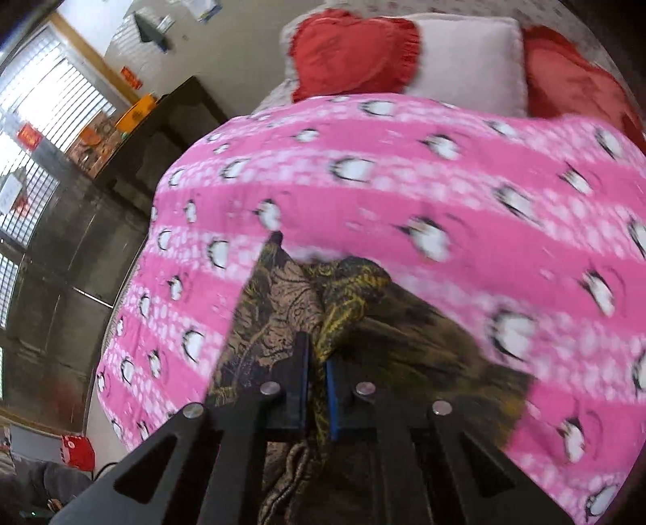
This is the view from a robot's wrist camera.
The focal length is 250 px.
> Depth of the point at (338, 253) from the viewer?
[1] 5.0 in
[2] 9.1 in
[2]
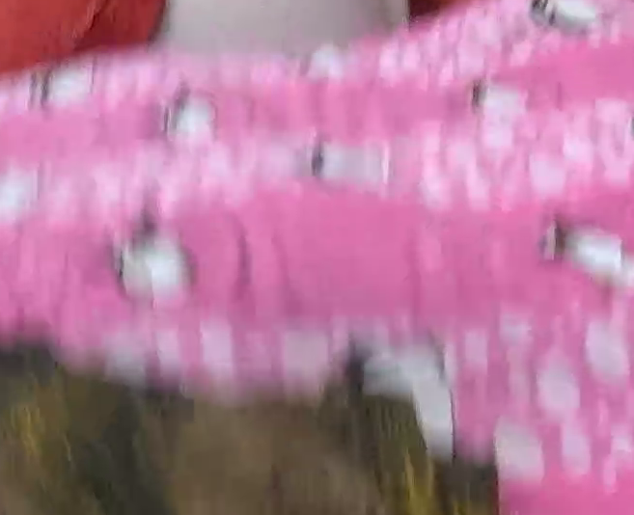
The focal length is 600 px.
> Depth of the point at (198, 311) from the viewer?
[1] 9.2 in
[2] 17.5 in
[1]
